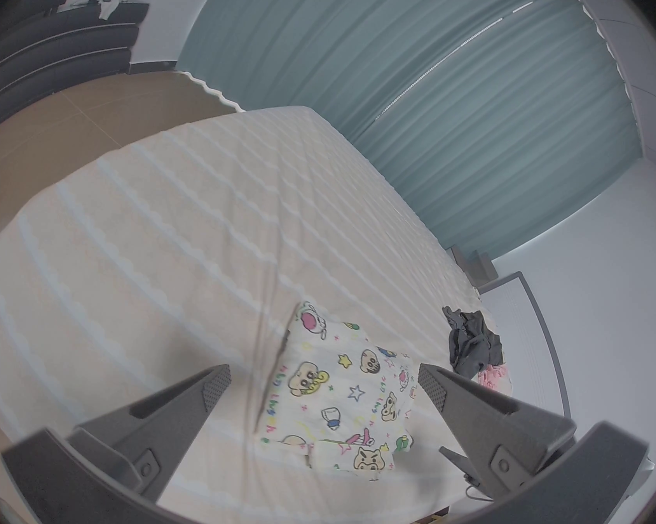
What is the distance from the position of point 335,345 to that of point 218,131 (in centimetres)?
54.0

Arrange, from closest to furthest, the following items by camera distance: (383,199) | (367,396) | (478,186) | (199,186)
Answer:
(367,396) → (199,186) → (383,199) → (478,186)

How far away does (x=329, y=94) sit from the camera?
114.1 cm

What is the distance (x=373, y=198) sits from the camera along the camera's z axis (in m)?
0.829

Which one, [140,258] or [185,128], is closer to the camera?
[140,258]

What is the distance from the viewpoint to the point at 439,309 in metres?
0.744

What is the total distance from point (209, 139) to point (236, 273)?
1.103ft

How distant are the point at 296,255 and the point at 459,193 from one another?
1.580 meters

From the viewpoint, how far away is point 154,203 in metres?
0.234

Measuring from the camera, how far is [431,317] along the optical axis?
656mm

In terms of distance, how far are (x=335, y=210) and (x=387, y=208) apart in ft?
1.417

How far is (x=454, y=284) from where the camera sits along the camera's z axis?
3.589 ft

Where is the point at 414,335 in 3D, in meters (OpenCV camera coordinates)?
(0.244, 0.205, 0.521)

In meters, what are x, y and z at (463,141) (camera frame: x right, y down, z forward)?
(0.943, -0.846, 1.119)

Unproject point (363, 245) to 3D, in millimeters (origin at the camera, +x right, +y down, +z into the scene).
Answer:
(102, -46, 566)

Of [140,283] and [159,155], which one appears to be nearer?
[140,283]

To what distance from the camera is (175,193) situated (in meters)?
0.265

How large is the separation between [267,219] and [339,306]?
218mm

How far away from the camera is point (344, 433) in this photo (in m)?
0.213

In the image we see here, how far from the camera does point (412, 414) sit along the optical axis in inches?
14.27

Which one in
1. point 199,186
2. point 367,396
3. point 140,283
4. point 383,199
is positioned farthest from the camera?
point 383,199

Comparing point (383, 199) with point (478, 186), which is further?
point (478, 186)

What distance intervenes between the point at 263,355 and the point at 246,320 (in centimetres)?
5.2
